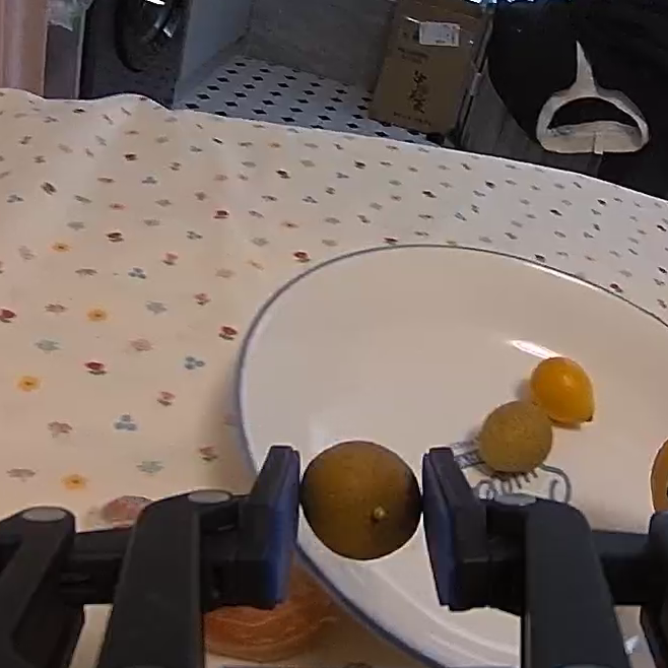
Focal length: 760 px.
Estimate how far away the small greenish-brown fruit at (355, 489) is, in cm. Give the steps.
Physical size ≈ 2.3 cm
Opposite edges: (334, 446), (388, 554)
Apparent size = √((388 - 334)² + (554 - 446)²) = 121 px
Distance from the camera = focal length · physical size / apparent size = 760 · 2.3 / 121 = 14.4 cm
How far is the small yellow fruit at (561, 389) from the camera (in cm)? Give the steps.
Physical size ≈ 2.6 cm
Opposite edges: (561, 356), (561, 424)
Apparent size = 424 - 356 = 68 px
Distance from the camera = focal length · physical size / apparent size = 760 · 2.6 / 68 = 29.1 cm
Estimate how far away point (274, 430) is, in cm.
21.8
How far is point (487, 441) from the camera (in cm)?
25.4
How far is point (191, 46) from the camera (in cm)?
216.8
